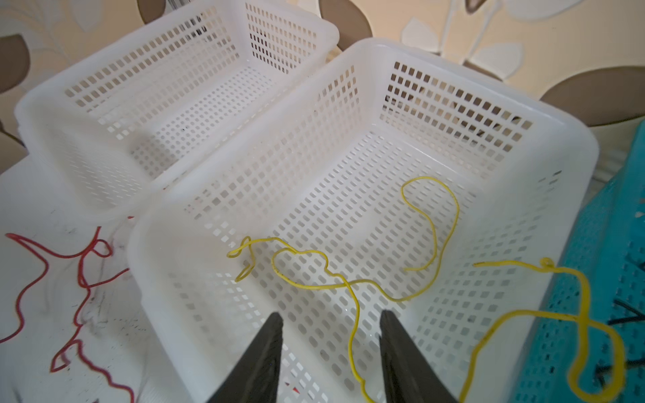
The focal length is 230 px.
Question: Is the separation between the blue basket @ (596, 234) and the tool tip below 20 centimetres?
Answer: No

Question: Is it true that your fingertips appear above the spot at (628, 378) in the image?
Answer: Yes

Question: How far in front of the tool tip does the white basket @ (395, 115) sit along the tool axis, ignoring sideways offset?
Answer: Around 27.2 centimetres

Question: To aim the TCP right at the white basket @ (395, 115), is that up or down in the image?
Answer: Up

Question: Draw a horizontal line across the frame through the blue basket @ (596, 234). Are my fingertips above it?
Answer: No

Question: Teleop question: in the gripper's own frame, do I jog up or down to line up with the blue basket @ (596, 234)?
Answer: Down

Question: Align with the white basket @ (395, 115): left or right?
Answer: Right

